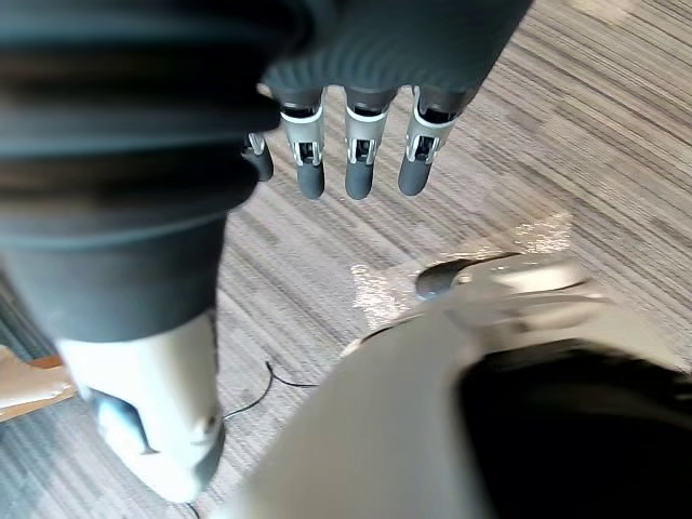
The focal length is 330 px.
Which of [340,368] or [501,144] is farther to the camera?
[501,144]

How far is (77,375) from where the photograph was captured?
0.067 m

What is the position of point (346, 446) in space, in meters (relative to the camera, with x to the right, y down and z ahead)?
(0.004, 0.066, 0.123)

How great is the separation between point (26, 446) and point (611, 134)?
58.43 inches

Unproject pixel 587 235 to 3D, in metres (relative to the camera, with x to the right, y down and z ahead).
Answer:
(0.410, -0.061, 0.533)

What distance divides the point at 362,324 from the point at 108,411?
22.66 inches

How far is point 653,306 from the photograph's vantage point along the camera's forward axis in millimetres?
523

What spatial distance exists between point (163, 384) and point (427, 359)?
0.137m

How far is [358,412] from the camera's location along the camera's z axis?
0.454 ft

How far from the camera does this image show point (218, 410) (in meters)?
0.083

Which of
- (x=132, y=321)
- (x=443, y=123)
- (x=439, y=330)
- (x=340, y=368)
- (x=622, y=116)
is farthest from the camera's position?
(x=622, y=116)

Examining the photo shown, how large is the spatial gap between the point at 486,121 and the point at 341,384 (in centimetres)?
56.4

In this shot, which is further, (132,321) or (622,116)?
(622,116)

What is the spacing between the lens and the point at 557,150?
0.537 meters

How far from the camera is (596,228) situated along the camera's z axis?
531 millimetres

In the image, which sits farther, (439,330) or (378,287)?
(378,287)

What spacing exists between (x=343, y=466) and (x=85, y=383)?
0.282ft

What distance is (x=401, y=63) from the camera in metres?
0.070

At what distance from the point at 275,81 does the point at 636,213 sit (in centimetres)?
66.7

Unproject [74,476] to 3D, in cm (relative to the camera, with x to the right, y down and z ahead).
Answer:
(-66.5, 51.6, 81.5)

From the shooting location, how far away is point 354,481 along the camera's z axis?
0.110 metres

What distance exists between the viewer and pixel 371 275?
0.617m

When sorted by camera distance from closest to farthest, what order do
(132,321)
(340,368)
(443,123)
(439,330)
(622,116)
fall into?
(132,321) → (443,123) → (340,368) → (439,330) → (622,116)
